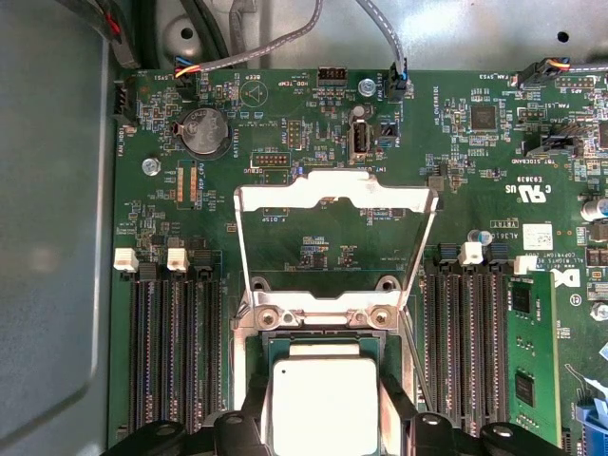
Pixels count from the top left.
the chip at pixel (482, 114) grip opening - 1.1 centimeters
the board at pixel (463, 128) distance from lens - 16.6 centimeters
